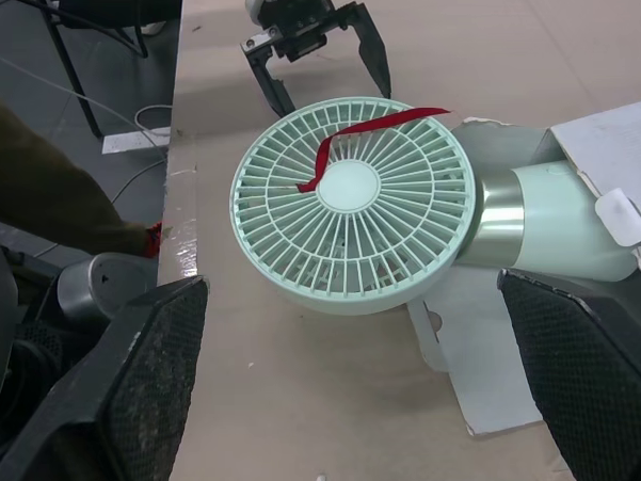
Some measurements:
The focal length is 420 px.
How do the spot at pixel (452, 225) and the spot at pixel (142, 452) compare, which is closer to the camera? spot at pixel (142, 452)
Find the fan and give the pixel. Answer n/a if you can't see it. (352, 214)
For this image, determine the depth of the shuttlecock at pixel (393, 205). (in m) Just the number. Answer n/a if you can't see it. n/a
